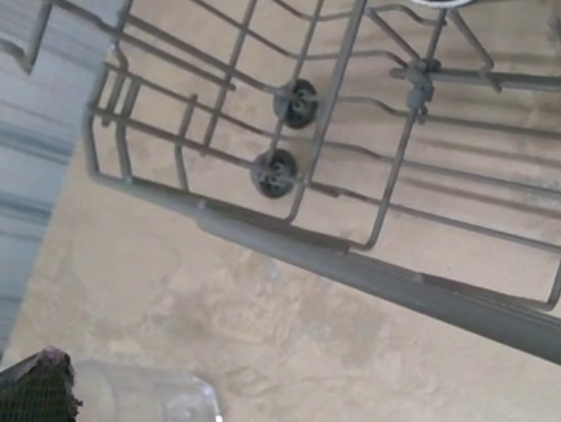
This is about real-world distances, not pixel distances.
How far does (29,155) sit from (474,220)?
0.555 metres

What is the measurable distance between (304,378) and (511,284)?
152mm

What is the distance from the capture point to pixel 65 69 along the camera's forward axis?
724 mm

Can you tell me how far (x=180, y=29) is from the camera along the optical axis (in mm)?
591

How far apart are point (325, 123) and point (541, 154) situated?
0.136 meters

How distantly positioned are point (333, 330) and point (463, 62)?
0.189 m

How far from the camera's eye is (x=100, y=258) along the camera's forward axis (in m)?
0.590

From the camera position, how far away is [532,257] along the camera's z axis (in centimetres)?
31.2

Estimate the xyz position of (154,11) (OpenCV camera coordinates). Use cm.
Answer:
(-12.9, -20.5, 63.1)

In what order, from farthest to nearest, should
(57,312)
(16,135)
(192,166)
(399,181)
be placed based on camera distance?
(16,135) → (57,312) → (192,166) → (399,181)

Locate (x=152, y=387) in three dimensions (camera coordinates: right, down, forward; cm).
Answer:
(-8.2, 11.5, 41.1)

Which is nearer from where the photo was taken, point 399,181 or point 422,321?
point 422,321

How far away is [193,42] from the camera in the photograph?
57.0cm

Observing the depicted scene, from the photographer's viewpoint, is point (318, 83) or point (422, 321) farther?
point (318, 83)

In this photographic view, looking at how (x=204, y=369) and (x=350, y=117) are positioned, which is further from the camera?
(x=204, y=369)

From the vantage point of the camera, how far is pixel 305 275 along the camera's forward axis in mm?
417

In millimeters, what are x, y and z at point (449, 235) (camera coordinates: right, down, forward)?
(100, 15, 348)

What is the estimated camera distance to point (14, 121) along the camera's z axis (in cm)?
70.2

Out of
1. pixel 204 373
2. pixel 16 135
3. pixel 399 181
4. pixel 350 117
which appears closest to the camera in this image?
pixel 399 181

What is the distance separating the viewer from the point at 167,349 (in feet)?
1.629

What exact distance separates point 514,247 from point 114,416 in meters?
0.259

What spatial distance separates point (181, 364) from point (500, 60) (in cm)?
32.2

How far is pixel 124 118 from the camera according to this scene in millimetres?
353
